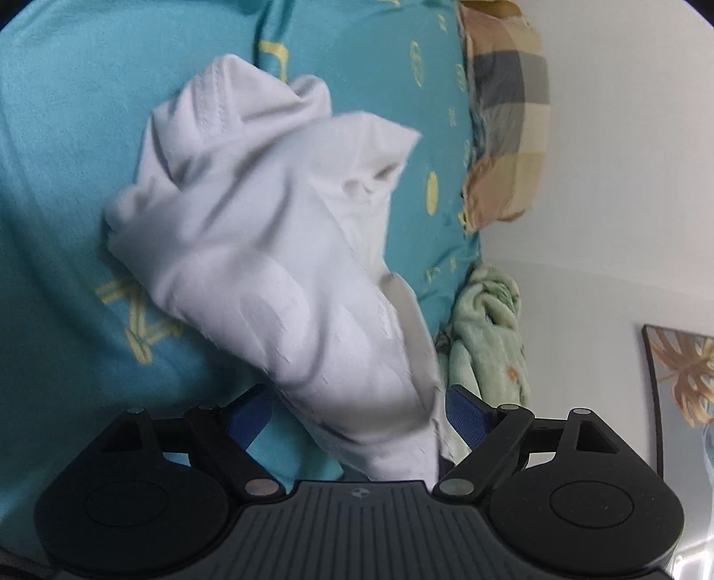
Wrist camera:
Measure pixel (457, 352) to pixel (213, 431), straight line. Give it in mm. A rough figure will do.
581

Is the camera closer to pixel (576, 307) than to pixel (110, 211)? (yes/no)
No.

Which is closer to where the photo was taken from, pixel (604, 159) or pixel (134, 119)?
pixel (134, 119)

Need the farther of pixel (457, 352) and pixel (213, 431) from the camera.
pixel (457, 352)

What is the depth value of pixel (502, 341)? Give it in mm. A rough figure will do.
664

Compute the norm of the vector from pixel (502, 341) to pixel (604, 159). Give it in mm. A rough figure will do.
904

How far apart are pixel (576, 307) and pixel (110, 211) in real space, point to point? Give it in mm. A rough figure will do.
1418

